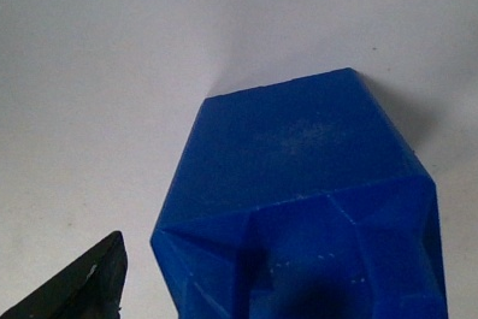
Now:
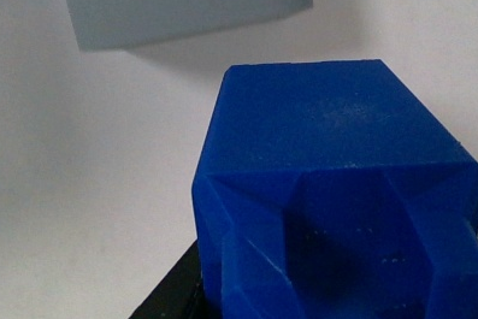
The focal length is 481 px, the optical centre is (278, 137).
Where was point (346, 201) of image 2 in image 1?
moved
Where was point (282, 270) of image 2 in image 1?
on the gripper
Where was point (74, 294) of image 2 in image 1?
[22, 258]
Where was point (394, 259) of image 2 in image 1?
on the gripper
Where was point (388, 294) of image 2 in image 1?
on the gripper
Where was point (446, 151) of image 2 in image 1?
on the gripper
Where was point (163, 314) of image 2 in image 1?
on the gripper
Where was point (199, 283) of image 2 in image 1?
on the gripper
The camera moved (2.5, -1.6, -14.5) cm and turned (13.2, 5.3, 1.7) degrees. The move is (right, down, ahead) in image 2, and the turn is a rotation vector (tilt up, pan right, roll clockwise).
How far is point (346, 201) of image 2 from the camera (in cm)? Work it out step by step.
Match in image 1: it moved, so can't triangulate
Estimated depth: about 7.3 cm
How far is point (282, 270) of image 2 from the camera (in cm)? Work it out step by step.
Match in image 1: it moves with the camera, so can't triangulate
Estimated depth: about 6.3 cm
